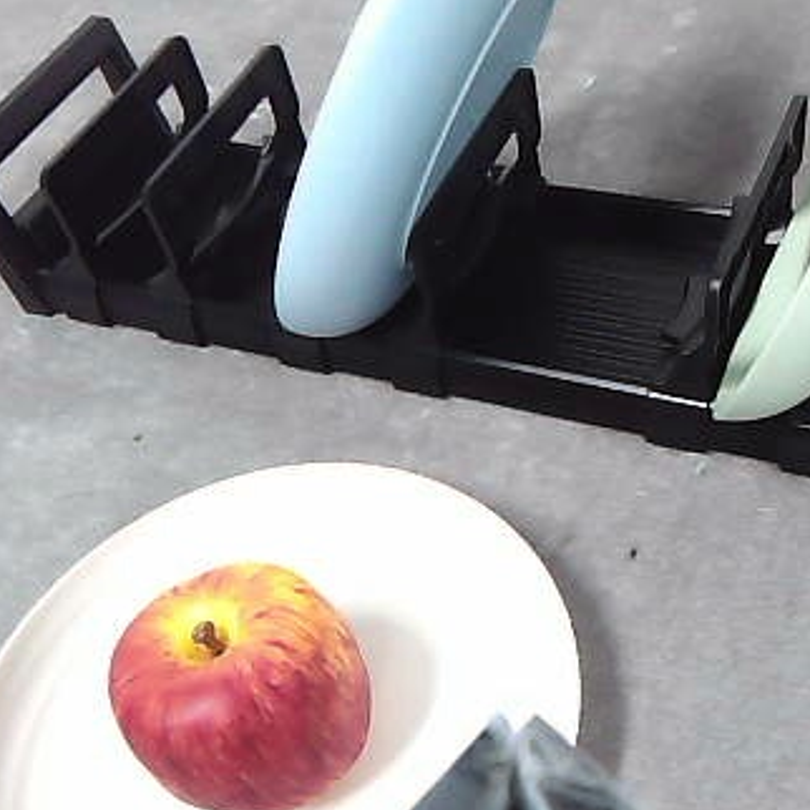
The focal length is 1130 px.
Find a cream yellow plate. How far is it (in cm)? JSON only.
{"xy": [96, 768], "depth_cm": 37.6}
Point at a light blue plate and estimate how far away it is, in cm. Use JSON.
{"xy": [408, 111], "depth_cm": 33.1}
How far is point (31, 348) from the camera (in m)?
0.520
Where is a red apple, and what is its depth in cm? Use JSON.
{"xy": [240, 685], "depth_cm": 30.9}
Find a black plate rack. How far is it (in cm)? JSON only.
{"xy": [547, 313], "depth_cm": 47.1}
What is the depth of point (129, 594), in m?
0.403
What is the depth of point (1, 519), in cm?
46.0
